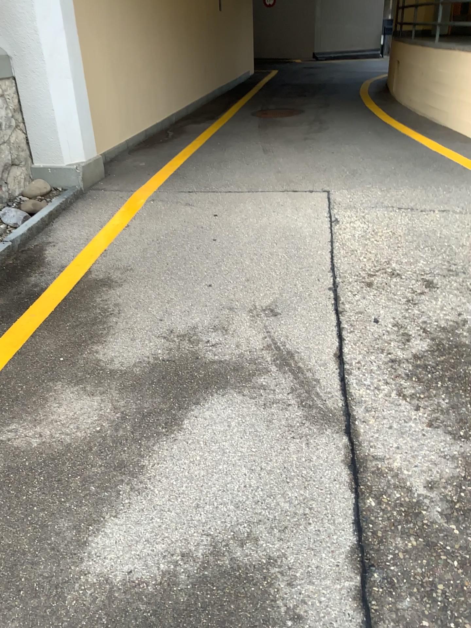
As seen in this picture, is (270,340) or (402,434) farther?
(270,340)

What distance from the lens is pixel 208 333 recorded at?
267 cm

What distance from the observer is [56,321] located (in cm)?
288

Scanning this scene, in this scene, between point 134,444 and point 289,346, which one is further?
point 289,346

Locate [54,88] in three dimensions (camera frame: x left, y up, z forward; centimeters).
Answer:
(150, 182, 432)

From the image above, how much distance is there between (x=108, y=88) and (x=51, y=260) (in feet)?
7.11

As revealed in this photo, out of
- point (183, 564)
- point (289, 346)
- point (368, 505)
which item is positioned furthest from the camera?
point (289, 346)

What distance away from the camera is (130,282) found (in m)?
3.21

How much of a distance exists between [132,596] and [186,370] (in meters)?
1.05

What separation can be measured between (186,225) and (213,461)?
2.29m

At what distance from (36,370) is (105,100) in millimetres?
3237

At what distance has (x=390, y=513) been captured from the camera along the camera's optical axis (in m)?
1.70

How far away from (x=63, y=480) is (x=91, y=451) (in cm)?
15

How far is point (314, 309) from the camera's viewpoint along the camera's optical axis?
9.22 ft

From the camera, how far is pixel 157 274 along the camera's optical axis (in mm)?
3266

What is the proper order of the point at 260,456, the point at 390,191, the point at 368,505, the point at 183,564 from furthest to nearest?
the point at 390,191
the point at 260,456
the point at 368,505
the point at 183,564

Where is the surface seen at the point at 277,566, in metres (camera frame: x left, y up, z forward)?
(-0.13, -0.78, 1.57)

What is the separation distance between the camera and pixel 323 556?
5.19ft

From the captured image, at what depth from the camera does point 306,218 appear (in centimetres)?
389

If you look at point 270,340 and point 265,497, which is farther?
point 270,340

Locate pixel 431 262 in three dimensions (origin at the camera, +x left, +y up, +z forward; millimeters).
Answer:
(-1224, 277, 3227)

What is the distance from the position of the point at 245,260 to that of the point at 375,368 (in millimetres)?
1287

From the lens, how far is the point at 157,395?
7.46 ft
